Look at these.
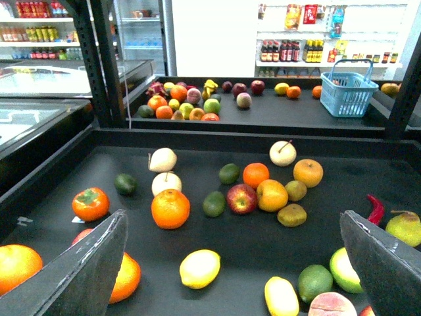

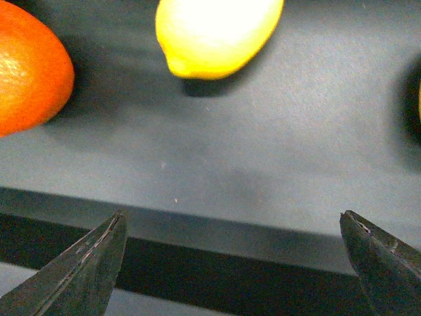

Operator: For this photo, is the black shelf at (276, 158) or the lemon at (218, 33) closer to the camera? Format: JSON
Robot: {"estimate": "lemon"}
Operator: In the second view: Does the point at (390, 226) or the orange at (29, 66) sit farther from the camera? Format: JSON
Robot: {"estimate": "point at (390, 226)"}
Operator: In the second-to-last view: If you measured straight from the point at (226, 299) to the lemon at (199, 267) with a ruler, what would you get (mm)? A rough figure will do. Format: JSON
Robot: {"estimate_mm": 82}
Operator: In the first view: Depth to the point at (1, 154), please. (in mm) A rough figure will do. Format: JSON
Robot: {"estimate_mm": 700}
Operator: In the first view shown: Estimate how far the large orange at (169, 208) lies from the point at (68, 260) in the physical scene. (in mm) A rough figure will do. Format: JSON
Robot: {"estimate_mm": 556}
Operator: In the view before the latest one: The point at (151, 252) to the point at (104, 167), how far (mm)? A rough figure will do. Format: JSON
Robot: {"estimate_mm": 426}
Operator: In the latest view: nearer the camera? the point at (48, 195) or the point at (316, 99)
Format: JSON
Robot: {"estimate": "point at (316, 99)"}
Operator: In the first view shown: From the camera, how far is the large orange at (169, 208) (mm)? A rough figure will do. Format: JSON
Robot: {"estimate_mm": 618}
